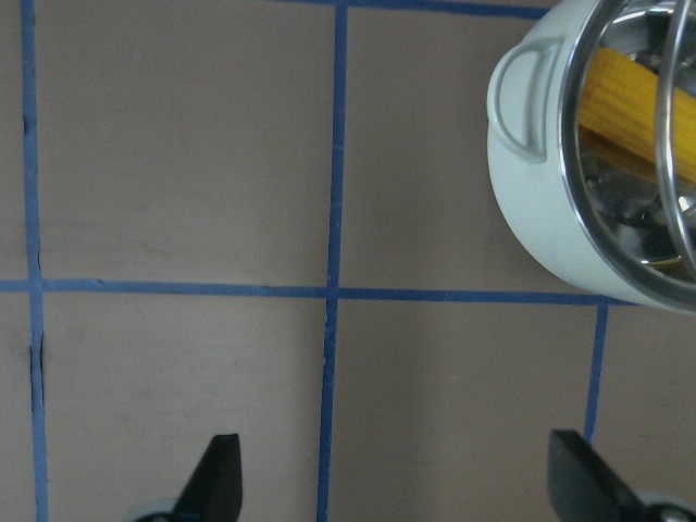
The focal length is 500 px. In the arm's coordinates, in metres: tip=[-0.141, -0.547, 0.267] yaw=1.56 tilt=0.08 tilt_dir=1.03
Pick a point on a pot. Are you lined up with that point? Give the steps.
Pot: pixel (543, 228)
Where the gripper would land: (344, 285)
Offset right in the image ≈ 0.129 m
Offset up in the image ≈ 0.052 m
Image right, in the arm's axes = (cos(yaw), sin(yaw)) = (cos(1.56), sin(1.56)) = (0.011, 1.000)
Image up, in the arm's axes = (-sin(yaw), cos(yaw)) = (-1.000, 0.011)
Move = offset right × image right + offset up × image up = 0.129 × (0.011, 1.000) + 0.052 × (-1.000, 0.011) = (-0.051, 0.130) m
New position = tip + move = (-0.141, -0.547) + (-0.051, 0.130) = (-0.192, -0.417) m
Length of the move = √((-0.051)² + 0.130²) = 0.140 m
Lined up (within 0.02 m)? 0.140 ≥ 0.02, so no
